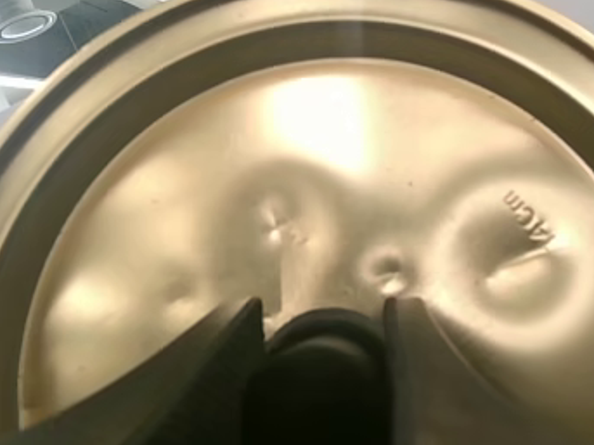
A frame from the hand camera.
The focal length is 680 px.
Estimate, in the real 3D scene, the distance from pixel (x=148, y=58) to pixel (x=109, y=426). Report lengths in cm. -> 8.1
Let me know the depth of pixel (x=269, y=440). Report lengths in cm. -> 11.9
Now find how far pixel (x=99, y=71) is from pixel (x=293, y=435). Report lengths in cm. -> 8.2
